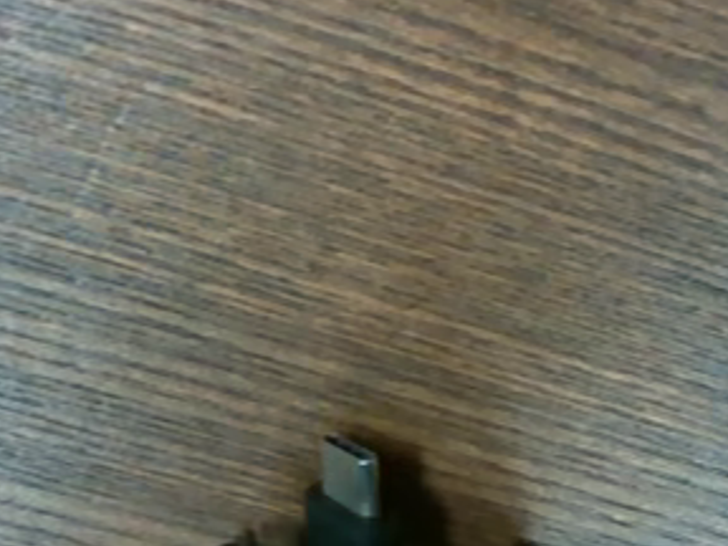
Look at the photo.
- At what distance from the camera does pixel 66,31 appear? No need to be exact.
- Approximately 8 cm
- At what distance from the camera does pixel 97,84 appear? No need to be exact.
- Approximately 8 cm
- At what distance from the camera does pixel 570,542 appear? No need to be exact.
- Approximately 9 cm
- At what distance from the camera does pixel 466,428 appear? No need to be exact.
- Approximately 9 cm
